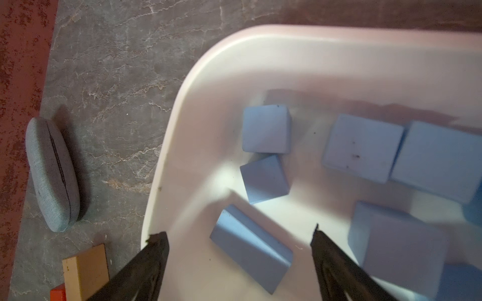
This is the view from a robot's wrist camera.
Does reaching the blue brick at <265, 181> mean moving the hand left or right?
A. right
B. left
A
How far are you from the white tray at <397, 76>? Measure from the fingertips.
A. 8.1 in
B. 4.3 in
B
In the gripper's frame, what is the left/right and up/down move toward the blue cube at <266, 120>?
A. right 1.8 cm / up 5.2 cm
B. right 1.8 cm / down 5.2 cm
A
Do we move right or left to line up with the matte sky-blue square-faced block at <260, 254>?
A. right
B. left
A
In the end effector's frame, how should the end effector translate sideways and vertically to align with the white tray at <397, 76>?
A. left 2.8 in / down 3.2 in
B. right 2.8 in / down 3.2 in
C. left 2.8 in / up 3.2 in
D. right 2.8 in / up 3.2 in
D
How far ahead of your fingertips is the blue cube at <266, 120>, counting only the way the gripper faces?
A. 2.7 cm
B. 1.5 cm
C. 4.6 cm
C
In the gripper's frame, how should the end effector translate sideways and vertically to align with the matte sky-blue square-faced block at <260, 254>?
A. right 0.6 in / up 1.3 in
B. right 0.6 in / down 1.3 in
B
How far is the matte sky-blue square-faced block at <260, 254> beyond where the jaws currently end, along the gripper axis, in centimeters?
1.6 cm.
